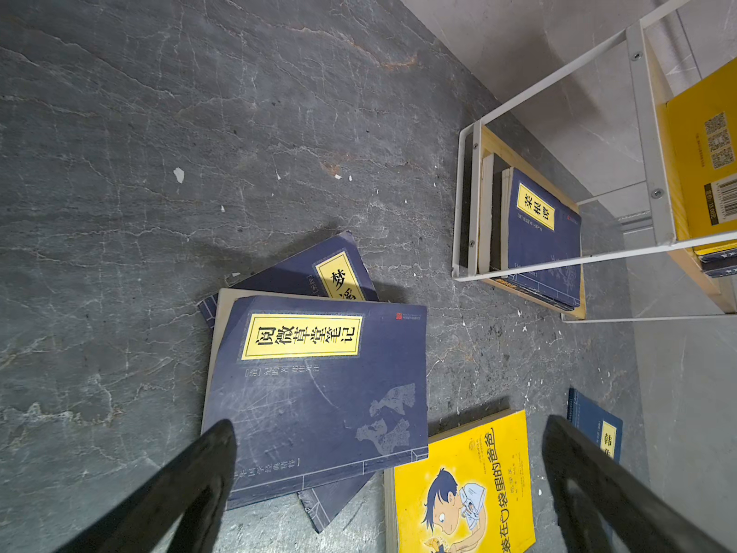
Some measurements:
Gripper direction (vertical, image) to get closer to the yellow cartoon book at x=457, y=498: down.
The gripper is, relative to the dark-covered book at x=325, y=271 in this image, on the right.
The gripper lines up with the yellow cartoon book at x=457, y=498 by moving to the right.
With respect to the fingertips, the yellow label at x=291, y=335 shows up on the left side of the frame.
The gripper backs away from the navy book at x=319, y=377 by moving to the right.
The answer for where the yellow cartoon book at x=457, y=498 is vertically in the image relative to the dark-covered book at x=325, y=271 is down.
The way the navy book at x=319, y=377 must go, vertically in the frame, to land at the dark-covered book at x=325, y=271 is up.
